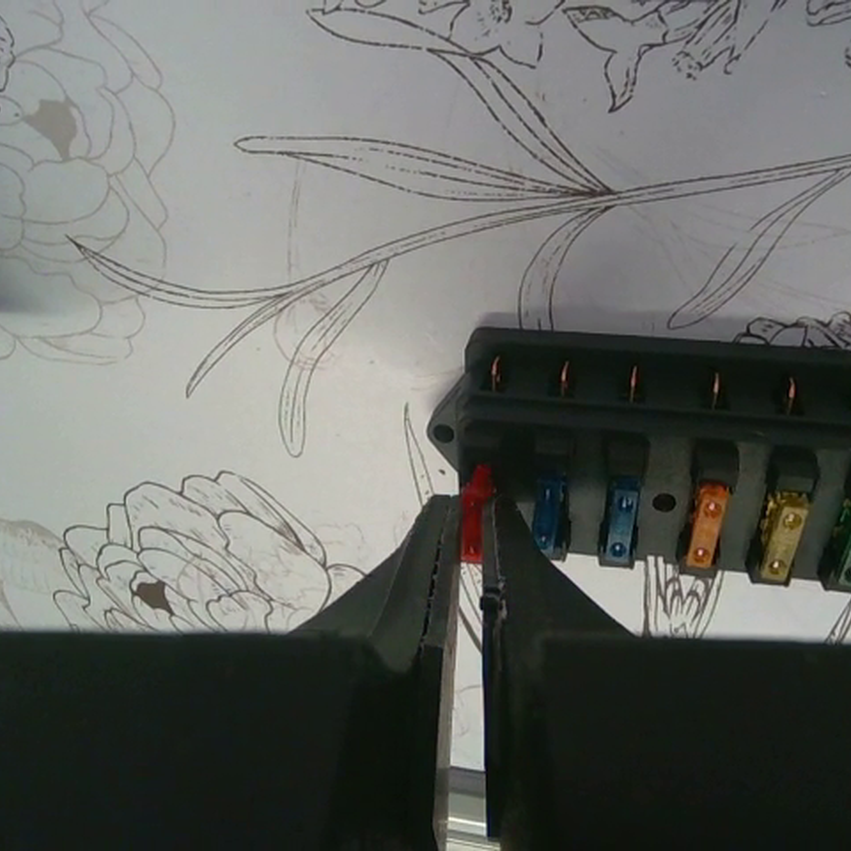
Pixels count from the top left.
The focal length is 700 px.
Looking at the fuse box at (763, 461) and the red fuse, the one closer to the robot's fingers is the red fuse.
